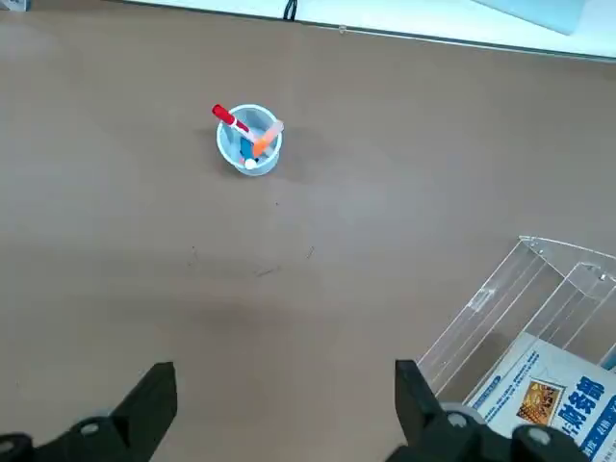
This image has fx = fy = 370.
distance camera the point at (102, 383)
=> 60.8 cm
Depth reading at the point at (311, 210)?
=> 62.2 cm
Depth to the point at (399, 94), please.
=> 62.6 cm
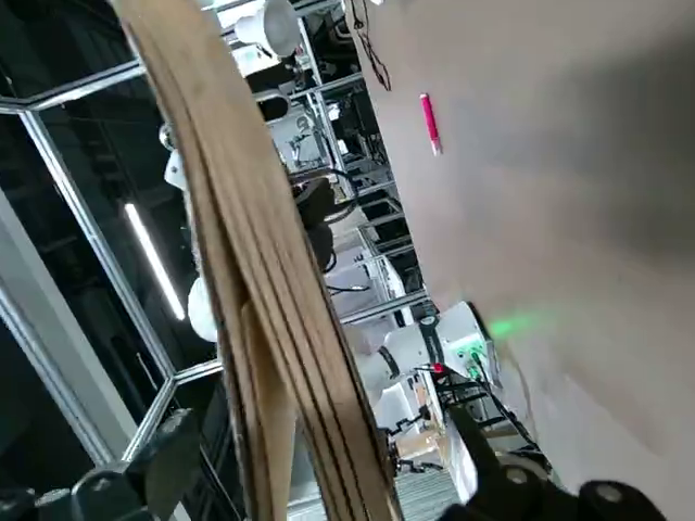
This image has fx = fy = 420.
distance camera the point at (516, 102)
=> 52.7 cm
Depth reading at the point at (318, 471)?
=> 13.6 cm
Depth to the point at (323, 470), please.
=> 13.4 cm
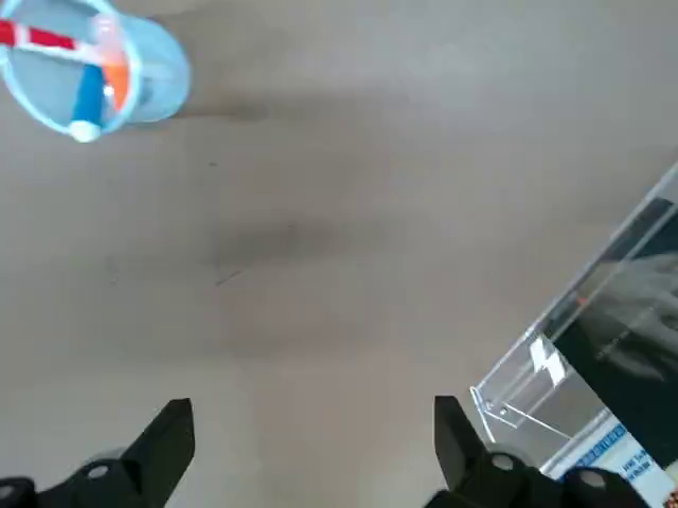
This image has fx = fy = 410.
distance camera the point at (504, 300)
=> 41.3 cm
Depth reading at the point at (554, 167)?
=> 36.2 cm
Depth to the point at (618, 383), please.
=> 33.0 cm
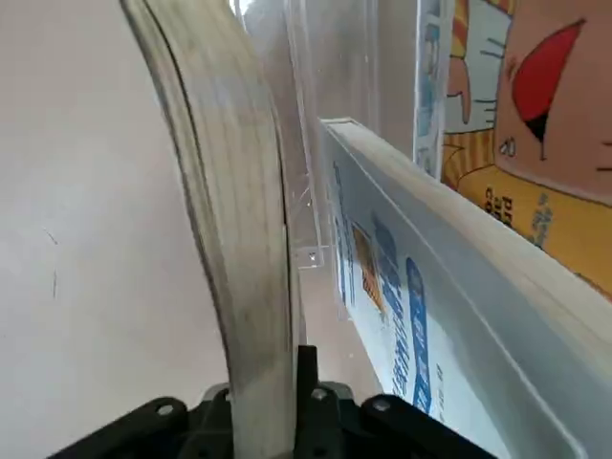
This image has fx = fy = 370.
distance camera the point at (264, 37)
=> 30.9 cm
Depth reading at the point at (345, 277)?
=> 31.5 cm
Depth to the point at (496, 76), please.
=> 12.4 cm
